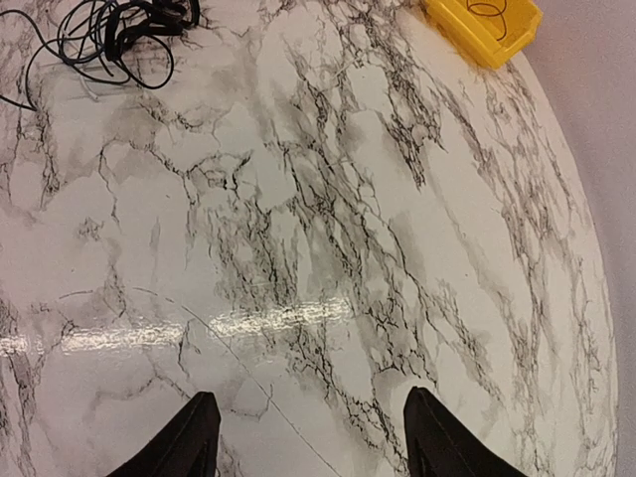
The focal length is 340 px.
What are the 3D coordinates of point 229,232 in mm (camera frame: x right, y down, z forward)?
(-49, -2, 204)

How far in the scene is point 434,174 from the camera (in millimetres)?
271

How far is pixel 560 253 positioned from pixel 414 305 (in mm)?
223

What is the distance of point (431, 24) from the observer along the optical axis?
34.6 cm

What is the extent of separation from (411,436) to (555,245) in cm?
32.9

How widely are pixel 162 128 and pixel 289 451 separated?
0.725 feet

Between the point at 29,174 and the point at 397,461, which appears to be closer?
the point at 29,174

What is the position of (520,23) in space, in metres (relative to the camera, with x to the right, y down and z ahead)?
(0.305, -0.308, 0.365)

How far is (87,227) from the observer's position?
176 millimetres

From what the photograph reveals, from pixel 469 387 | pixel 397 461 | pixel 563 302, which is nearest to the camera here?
pixel 397 461

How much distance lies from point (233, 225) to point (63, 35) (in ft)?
0.731

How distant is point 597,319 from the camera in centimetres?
31.6

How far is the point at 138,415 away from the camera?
0.518 ft

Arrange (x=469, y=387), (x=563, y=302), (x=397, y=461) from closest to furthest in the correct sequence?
1. (x=397, y=461)
2. (x=469, y=387)
3. (x=563, y=302)

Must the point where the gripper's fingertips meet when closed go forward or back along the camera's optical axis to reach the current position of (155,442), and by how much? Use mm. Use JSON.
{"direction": "back", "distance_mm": 30}

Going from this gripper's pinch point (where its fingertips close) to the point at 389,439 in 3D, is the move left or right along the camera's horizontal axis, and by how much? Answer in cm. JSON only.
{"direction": "right", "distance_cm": 5.2}

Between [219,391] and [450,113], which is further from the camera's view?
[450,113]

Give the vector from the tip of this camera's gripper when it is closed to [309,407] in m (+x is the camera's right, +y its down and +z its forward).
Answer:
(-0.001, 0.053, 0.097)

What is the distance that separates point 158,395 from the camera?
0.543 ft

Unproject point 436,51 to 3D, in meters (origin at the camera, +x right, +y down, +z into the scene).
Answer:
(0.142, -0.207, 0.329)

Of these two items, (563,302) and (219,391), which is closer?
(219,391)

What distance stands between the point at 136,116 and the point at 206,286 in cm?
12.5

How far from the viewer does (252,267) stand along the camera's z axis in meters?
0.203

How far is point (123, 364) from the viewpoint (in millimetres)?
164

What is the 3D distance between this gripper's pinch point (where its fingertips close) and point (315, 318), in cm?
11.3

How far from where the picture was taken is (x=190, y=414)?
7.6 cm

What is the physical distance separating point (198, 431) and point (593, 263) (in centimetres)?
47.6
